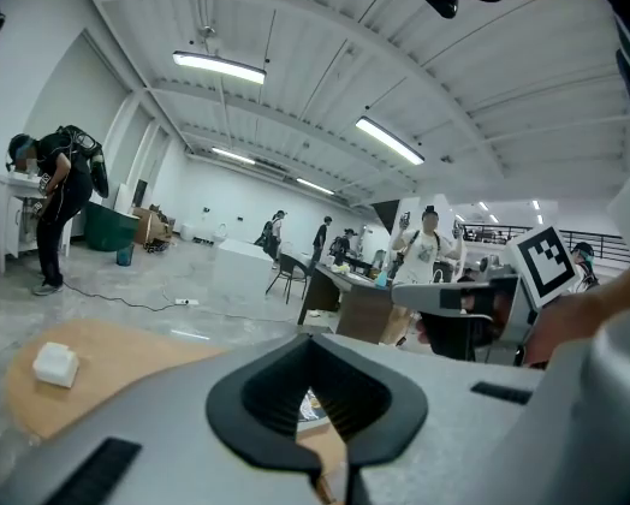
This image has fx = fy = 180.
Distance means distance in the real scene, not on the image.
The distance of the spot at x=165, y=239 from the spot at x=236, y=186 is about 2.27 m.
Of the two, the spot at x=165, y=239 and the spot at x=315, y=295, the one nearest the camera is the spot at x=315, y=295.
Judging by eye, the spot at x=459, y=126 is 1.49 m from the camera.
Seen from the camera, the spot at x=299, y=123 lies at a depth of 2.69 m.
Of the spot at x=278, y=198 and the spot at x=453, y=113, the one in front from the camera's view is the spot at x=453, y=113.
